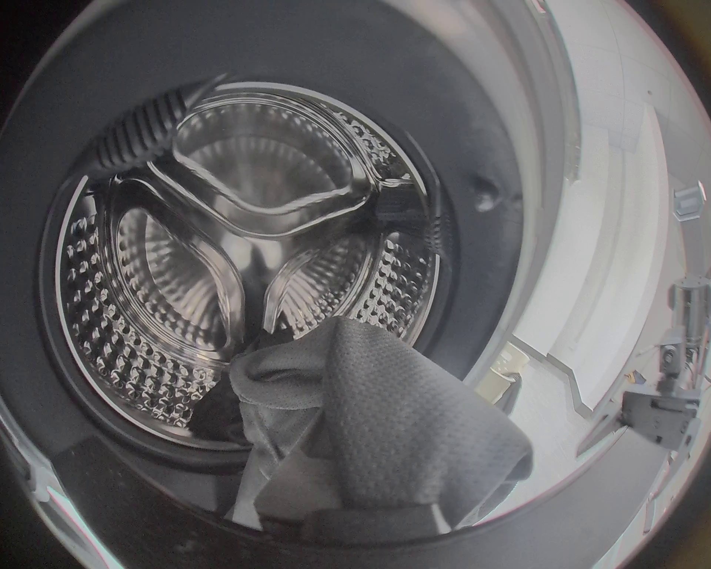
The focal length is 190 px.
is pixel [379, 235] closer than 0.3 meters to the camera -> No.
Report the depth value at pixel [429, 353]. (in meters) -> 0.201 meters.
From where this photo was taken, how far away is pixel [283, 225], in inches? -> 11.1 inches.
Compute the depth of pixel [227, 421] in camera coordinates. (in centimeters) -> 16.5 centimeters.
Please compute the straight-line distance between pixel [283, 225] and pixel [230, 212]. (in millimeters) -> 81 millimeters.
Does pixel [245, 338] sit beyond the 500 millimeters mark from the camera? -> No.
